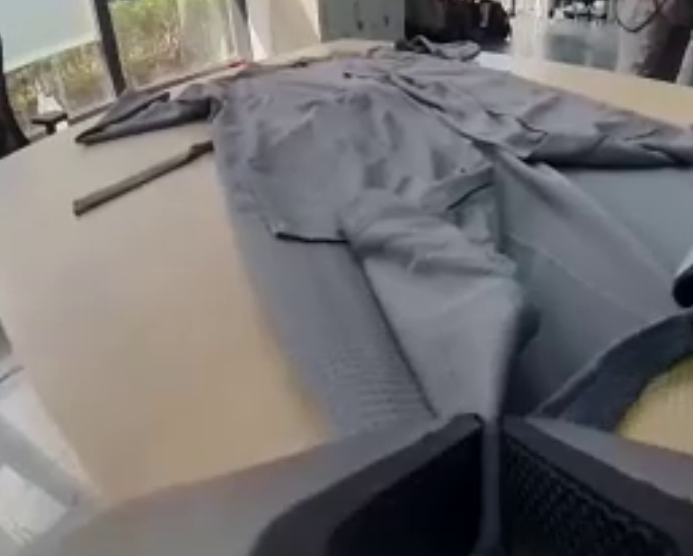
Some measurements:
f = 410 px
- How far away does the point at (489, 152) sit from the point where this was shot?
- Its depth is about 38.4 cm.
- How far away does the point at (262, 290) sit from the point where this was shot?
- Its depth is about 27.2 cm.
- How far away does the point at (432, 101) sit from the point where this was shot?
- Its depth is about 51.9 cm.
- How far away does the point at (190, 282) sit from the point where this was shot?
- Its depth is about 30.2 cm.
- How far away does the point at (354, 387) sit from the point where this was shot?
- Its depth is about 19.1 cm.
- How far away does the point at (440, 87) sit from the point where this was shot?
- Its depth is about 56.4 cm.
